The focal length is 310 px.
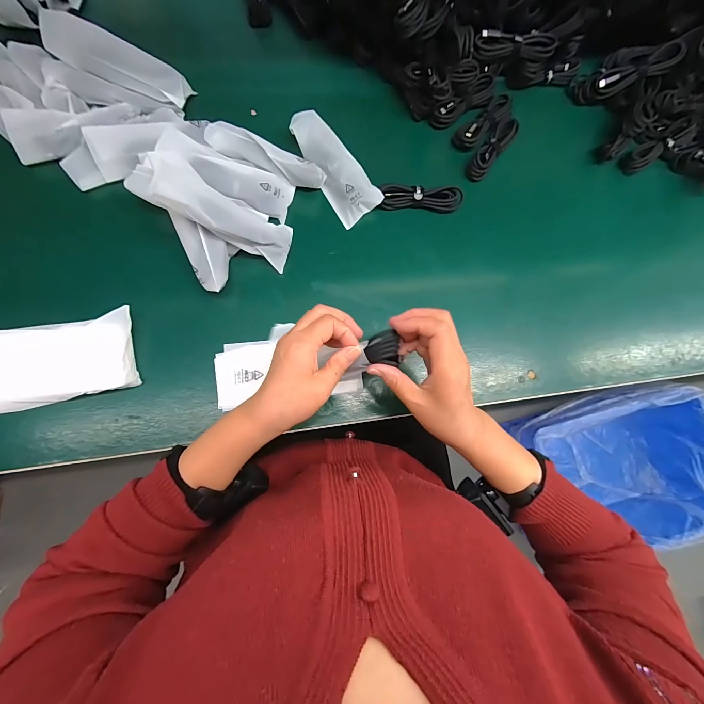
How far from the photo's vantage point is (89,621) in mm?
202

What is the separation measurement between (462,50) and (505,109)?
5.34 inches

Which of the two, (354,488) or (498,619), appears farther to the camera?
(354,488)

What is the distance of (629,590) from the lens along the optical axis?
257mm

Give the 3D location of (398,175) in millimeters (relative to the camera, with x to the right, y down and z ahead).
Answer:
(77, -293, 516)

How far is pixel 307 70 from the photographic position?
0.452m

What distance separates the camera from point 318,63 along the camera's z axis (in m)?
0.454

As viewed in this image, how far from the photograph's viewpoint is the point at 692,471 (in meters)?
1.069

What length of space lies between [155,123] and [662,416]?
64.00 inches

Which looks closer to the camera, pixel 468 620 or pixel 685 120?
pixel 468 620

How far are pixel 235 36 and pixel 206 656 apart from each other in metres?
0.692

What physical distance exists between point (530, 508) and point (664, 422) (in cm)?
126.0

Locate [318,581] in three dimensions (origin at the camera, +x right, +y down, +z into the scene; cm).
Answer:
(-1.9, 13.2, 17.9)

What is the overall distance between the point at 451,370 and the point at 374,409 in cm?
13.2

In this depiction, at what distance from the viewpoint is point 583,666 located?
6.83 inches

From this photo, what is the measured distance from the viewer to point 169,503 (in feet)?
0.851

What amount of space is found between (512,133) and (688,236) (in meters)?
0.326

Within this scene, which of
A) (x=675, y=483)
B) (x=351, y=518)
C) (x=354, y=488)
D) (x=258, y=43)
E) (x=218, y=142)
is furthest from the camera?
(x=675, y=483)

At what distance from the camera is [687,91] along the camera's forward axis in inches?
17.98

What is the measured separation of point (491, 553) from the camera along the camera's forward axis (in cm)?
20.9

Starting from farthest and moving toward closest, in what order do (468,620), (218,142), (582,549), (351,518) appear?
1. (218,142)
2. (582,549)
3. (351,518)
4. (468,620)

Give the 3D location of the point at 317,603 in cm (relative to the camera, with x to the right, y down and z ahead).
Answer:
(-1.9, 13.8, 17.1)

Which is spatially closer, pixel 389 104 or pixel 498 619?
pixel 498 619
